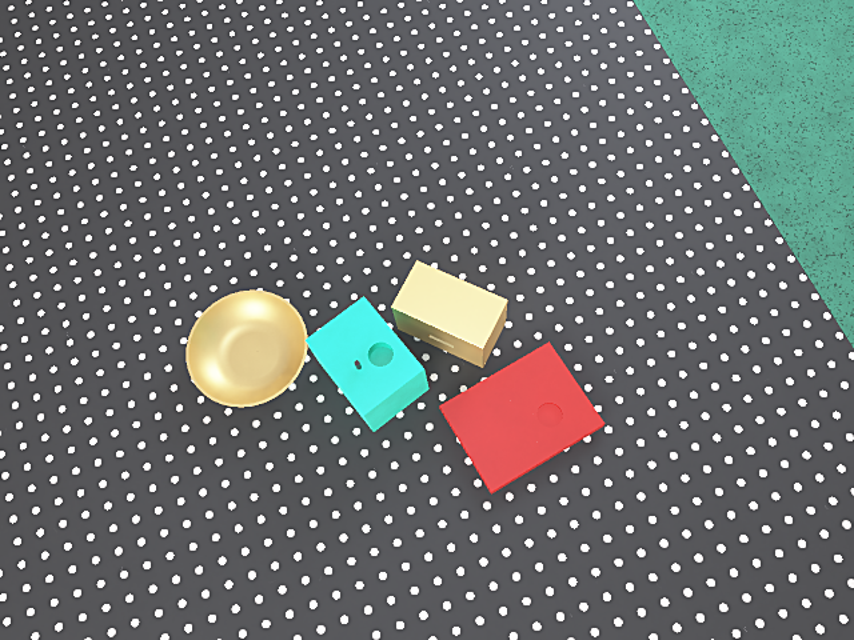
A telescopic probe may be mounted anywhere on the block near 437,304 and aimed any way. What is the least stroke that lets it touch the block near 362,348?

1.6 centimeters

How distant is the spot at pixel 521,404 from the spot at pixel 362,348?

17.9 centimeters

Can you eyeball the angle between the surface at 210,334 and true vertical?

44°

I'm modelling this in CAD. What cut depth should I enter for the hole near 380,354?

1.5 centimeters

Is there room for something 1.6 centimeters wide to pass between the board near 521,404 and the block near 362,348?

yes

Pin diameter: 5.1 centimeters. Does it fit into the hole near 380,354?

no

